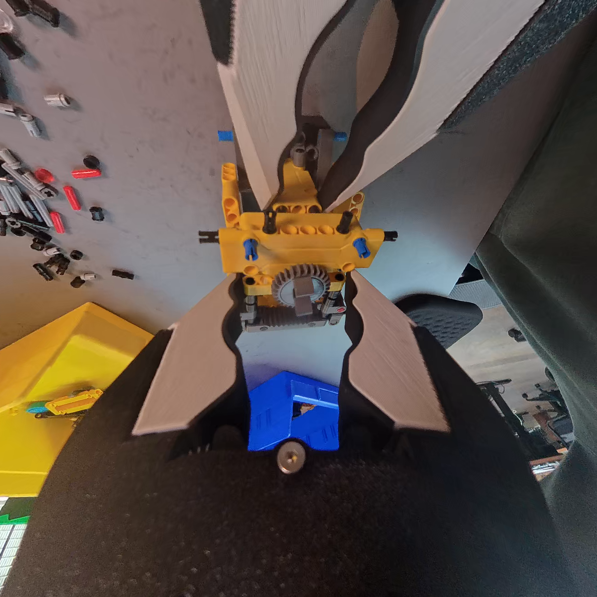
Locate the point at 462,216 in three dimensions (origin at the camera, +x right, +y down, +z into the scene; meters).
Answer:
(0.159, -0.080, 0.243)

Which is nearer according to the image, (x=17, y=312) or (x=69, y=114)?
(x=69, y=114)

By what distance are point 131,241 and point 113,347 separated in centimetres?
9.7

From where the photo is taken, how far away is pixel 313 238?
10.9 cm

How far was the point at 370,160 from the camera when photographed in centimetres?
9.3

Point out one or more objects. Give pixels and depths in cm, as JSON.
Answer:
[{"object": "dark grey toothed gear wheel", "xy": [301, 272], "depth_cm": 11.4}]

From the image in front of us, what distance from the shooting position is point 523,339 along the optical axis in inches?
82.87

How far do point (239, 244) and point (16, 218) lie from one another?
184 mm

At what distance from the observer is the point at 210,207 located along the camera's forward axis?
0.20 m

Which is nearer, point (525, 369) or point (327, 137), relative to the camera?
point (327, 137)

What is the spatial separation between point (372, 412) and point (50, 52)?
0.709ft

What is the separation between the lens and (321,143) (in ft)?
0.47

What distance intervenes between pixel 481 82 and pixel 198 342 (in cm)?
11.7

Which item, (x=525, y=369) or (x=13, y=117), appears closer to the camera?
(x=13, y=117)

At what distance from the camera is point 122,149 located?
15.8cm

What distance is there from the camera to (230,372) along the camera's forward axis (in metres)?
0.07

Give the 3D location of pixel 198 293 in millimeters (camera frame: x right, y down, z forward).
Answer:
(-104, -5, 261)

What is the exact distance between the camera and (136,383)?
0.07 meters
